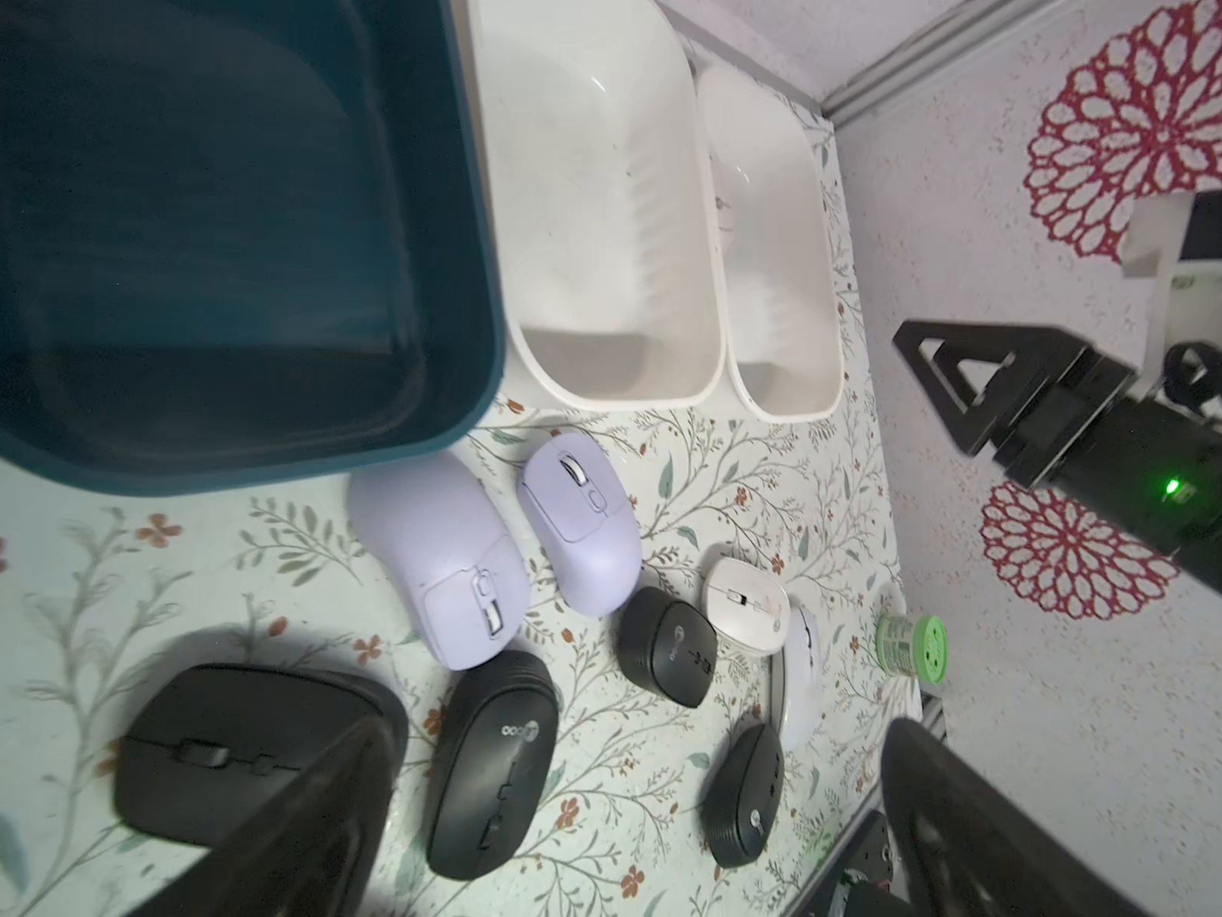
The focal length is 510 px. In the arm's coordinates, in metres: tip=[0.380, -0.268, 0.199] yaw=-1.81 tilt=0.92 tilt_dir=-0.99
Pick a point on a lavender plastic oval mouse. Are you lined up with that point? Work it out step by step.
Lavender plastic oval mouse: pixel (582, 517)
Where the gripper would land if lowered vertically: (361, 621)
Gap right in the image ≈ 0.104 m
Gap up in the image ≈ 0.047 m
Image right, in the arm's axes = (cos(yaw), sin(yaw)) = (cos(-1.81), sin(-1.81)) = (-0.237, -0.972)
Image up, in the arm's axes = (-sin(yaw), cos(yaw)) = (0.972, -0.237)
Move = gap right × image right + gap up × image up = 0.104 × (-0.237, -0.972) + 0.047 × (0.972, -0.237) = (0.021, -0.112) m
Target = tip + move = (0.380, -0.268) + (0.021, -0.112) = (0.401, -0.380) m
Length of the move = √(0.021² + (-0.112)²) = 0.114 m
Lined up (within 0.02 m)? 0.114 ≥ 0.02, so no
